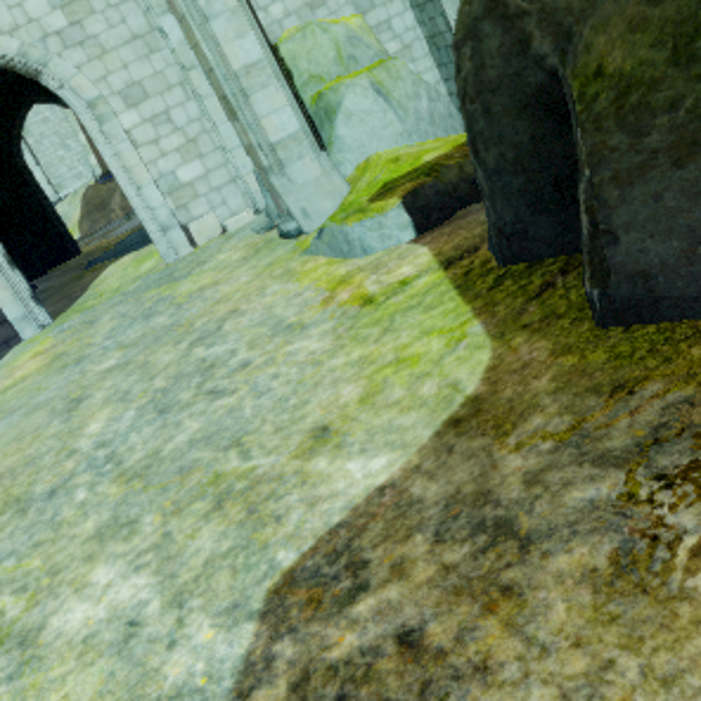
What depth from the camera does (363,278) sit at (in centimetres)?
770

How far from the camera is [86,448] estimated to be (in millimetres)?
7079

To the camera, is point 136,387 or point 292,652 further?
point 136,387

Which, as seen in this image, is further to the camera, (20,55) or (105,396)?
(20,55)

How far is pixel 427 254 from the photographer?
7.39 meters

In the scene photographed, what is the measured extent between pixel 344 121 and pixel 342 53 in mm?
1564

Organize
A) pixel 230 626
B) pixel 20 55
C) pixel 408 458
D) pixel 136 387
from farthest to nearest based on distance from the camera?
pixel 20 55, pixel 136 387, pixel 408 458, pixel 230 626

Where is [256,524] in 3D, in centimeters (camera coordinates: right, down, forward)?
(-54, 99, 447)

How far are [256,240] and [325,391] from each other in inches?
276

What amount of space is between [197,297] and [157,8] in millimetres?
6033

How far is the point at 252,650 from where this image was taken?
354 centimetres

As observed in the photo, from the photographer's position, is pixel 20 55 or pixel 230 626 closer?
pixel 230 626

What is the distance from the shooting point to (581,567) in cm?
302

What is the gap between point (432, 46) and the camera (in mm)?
15980

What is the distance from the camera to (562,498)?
3410mm

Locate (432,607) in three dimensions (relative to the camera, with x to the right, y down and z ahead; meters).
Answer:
(0.34, 1.06, 3.22)

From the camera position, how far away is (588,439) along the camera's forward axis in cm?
368

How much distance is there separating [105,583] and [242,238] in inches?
355

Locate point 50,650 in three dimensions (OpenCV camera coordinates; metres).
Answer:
(-1.65, 1.64, 4.35)

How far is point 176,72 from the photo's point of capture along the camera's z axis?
1375cm

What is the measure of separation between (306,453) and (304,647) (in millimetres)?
1686

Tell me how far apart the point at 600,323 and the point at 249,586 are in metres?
2.51

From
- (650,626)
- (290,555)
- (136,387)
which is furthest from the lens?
(136,387)
